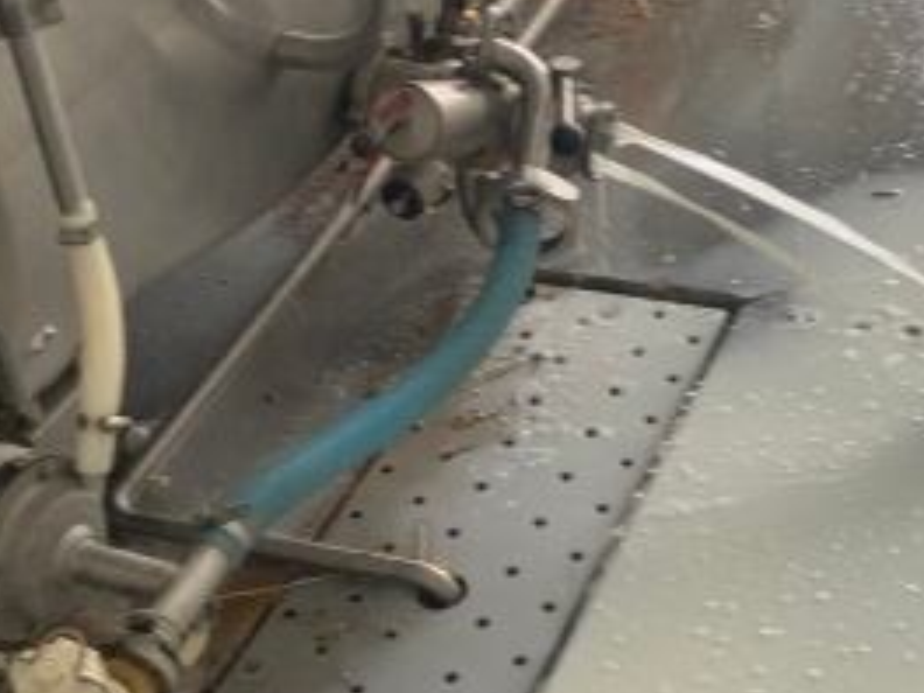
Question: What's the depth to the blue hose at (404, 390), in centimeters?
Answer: 313.2 centimeters

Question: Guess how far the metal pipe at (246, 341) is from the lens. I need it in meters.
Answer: 3.237 meters

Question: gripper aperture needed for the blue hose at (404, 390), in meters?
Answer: 0.058 meters

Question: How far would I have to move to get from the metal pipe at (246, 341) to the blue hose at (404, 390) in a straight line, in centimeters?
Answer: 24.5 centimeters

